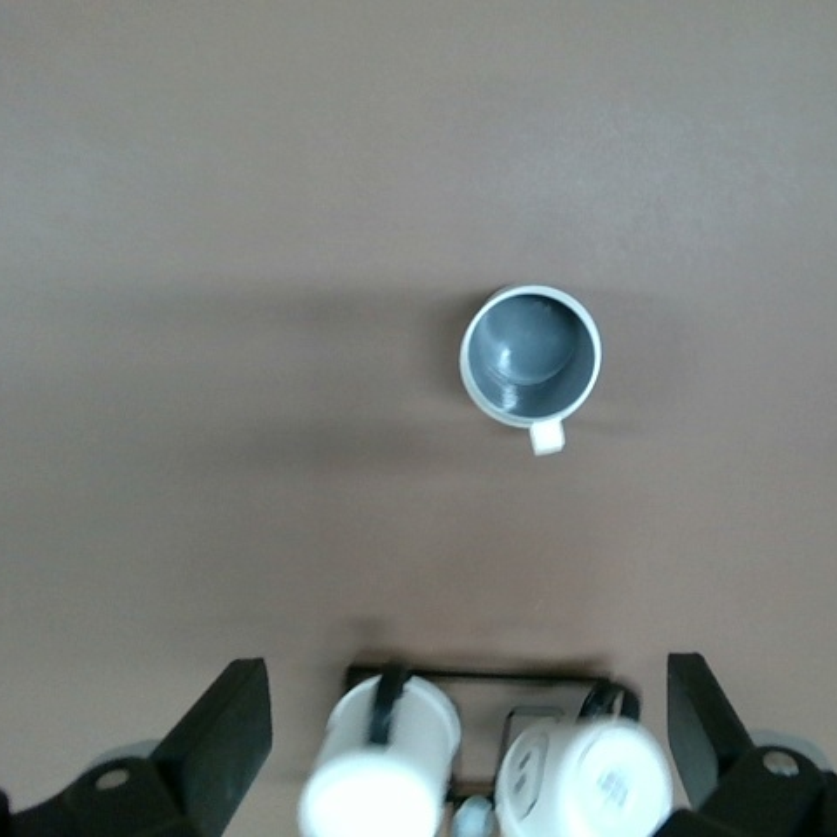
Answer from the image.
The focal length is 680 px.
end effector aim correction toward the mug located at <588, 776>:
5.9 cm to the right, 18.7 cm down
horizontal and vertical gripper correction for the cup located at <379, 780>:
6.9 cm to the left, 18.8 cm down
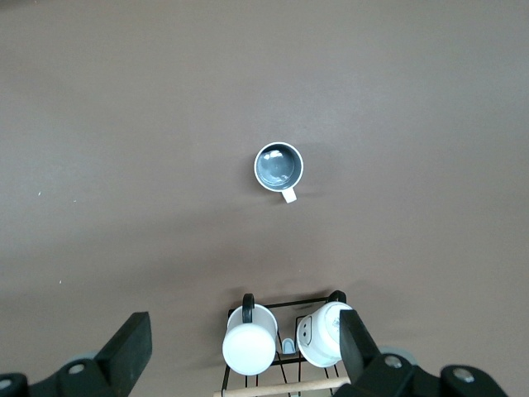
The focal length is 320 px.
end effector aim correction toward the mug located at <318, 330>:
9.7 cm to the right, 18.6 cm down
